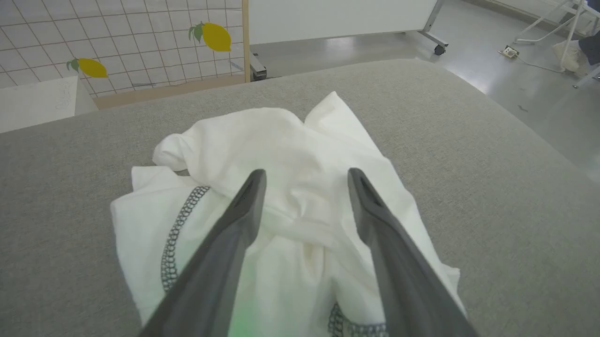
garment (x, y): (x=290, y=140)
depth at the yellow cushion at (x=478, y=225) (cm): can't see any yellow cushion
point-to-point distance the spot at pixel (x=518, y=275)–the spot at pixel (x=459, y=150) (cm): 14.1
